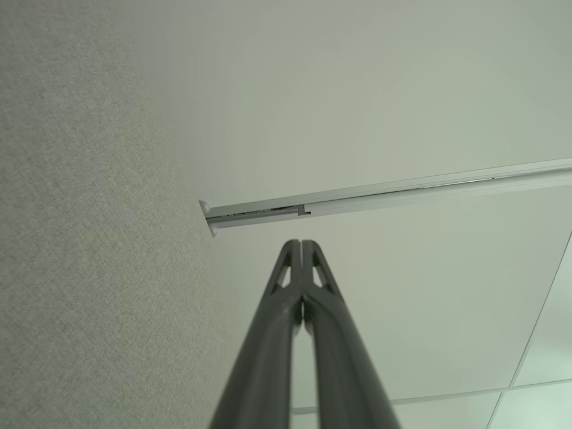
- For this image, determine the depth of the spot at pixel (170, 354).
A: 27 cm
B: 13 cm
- A
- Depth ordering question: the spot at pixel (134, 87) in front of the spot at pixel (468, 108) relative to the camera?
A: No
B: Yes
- B
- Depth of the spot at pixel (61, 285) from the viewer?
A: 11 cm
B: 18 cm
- B
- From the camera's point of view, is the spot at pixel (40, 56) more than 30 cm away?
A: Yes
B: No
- B
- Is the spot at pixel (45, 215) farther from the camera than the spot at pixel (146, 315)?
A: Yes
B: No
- B
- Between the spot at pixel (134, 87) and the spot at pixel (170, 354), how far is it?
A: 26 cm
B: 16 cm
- A
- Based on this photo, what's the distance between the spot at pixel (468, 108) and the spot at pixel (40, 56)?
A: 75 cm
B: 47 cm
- A
